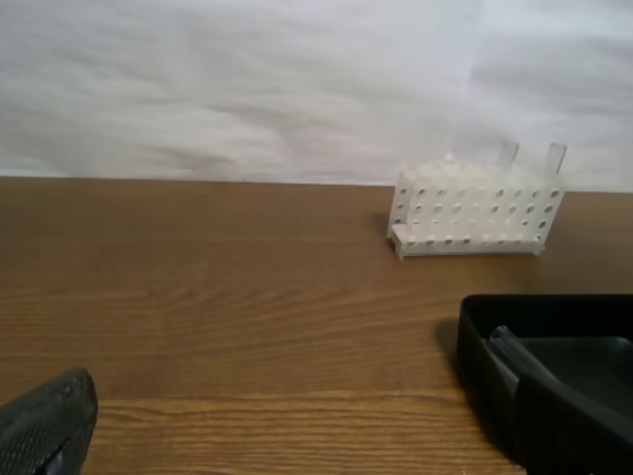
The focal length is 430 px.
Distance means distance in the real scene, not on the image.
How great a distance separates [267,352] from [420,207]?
0.735ft

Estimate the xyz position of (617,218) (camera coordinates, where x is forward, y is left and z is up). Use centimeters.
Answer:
(62.9, -43.4, 2.8)

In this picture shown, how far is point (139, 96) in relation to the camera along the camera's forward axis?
21.73 inches

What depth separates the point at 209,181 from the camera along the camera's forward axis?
622 mm

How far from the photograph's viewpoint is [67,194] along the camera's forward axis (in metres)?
0.552

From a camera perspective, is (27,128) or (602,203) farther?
(602,203)

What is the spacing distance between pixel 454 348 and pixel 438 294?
0.246 feet

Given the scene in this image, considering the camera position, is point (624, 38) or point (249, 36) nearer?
point (249, 36)

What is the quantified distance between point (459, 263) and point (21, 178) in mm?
592

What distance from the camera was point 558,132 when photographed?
2.128 feet

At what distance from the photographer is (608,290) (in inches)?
18.22

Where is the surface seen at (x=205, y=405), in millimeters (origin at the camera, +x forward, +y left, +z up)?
(293, 77, -117)

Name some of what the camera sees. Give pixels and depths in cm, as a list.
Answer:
- tray (600, 376): 35.0 cm
- white backdrop (218, 79): 55.2 cm

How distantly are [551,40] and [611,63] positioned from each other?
0.101m

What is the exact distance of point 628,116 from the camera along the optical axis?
648mm

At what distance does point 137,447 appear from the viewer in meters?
0.262

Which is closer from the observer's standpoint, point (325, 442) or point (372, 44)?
point (325, 442)

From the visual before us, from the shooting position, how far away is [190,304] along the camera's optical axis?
1.262 feet
